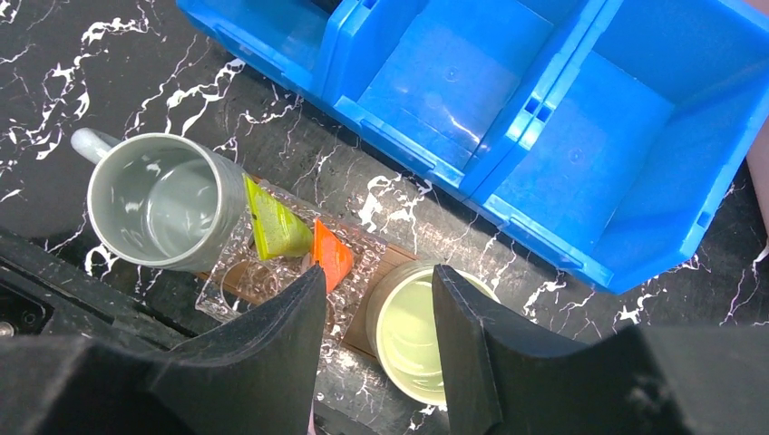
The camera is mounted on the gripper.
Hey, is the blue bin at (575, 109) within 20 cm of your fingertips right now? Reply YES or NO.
NO

